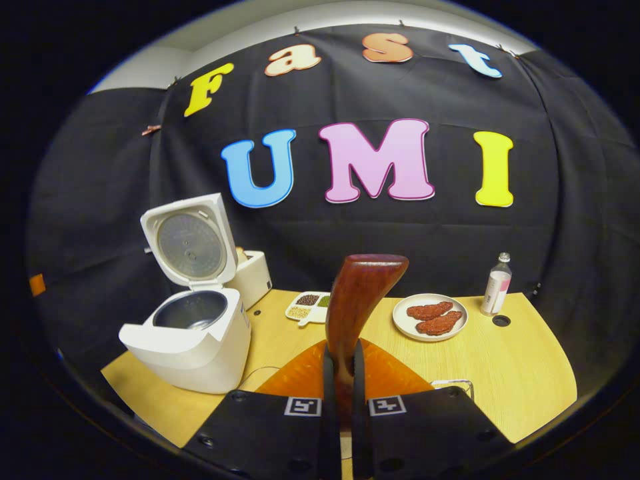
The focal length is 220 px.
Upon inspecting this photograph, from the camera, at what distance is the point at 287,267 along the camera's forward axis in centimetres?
83.2

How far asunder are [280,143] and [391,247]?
1.870 feet

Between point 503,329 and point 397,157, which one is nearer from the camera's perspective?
point 503,329

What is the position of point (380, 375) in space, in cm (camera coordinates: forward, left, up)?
(8.1, -2.7, -7.5)

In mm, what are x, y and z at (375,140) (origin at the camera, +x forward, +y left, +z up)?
(597, -169, 363)

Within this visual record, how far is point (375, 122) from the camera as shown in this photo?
57.7 centimetres

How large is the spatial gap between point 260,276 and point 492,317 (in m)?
0.742

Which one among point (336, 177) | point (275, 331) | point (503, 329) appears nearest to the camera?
point (503, 329)

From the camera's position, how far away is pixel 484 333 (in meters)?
0.347

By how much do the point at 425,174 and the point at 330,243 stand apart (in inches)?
16.50

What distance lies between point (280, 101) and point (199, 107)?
0.411 m

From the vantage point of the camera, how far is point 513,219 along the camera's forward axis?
511mm

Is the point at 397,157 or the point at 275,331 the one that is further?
the point at 397,157

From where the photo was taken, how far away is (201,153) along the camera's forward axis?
0.729 m

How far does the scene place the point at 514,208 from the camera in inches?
19.66

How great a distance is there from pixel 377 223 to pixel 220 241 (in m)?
0.477

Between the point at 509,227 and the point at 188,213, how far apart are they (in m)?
0.957

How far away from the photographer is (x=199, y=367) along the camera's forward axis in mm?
234

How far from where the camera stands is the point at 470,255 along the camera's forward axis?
1.968 feet

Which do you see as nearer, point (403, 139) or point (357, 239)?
point (403, 139)

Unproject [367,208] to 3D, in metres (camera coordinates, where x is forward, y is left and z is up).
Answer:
(0.674, -0.151, 0.117)

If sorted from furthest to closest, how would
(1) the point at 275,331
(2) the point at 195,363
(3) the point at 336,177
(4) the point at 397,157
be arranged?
(3) the point at 336,177, (4) the point at 397,157, (1) the point at 275,331, (2) the point at 195,363

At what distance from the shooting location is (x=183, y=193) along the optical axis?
2.478 feet
